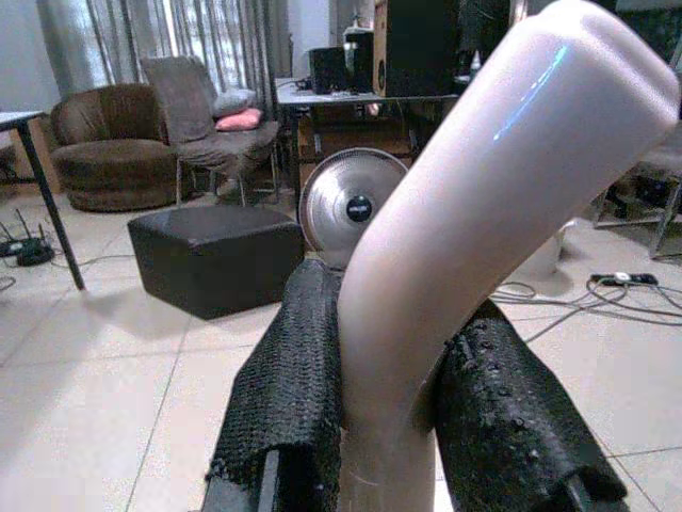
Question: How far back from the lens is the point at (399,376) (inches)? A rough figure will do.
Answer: 3 inches.

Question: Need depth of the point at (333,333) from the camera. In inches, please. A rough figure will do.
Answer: 3 inches.

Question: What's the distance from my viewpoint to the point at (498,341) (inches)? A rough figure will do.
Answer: 3 inches.

